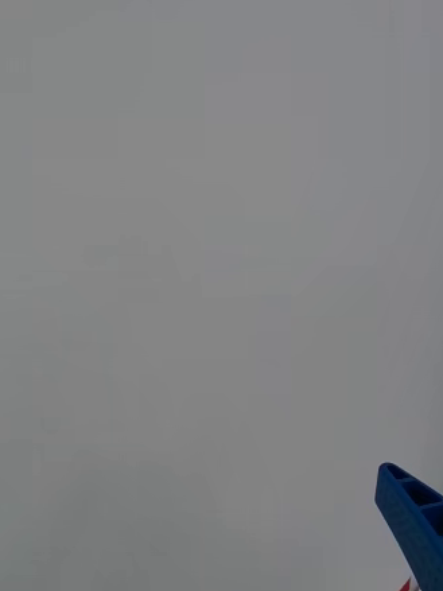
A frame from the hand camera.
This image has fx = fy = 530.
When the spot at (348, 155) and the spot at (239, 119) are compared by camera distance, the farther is the spot at (348, 155).
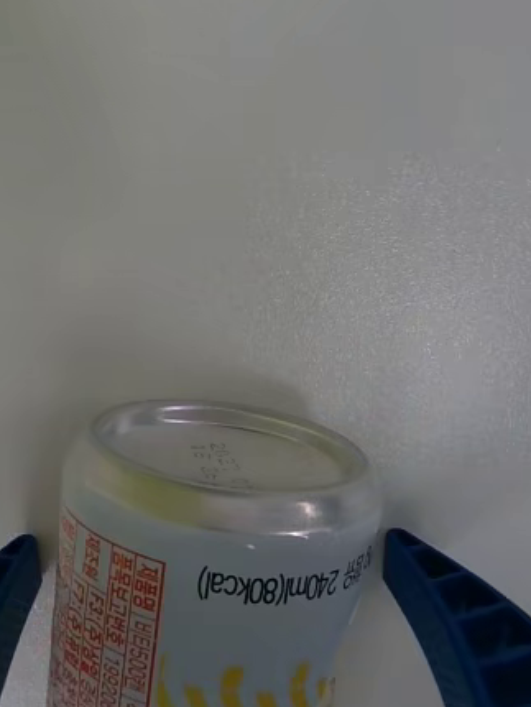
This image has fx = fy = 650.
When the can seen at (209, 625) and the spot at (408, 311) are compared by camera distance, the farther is the spot at (408, 311).
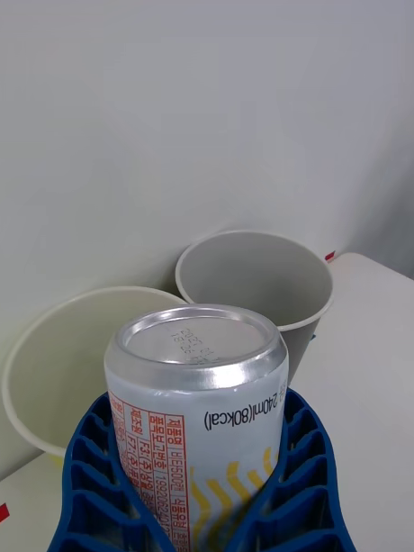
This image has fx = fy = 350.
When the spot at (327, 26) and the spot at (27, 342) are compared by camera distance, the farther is the spot at (327, 26).
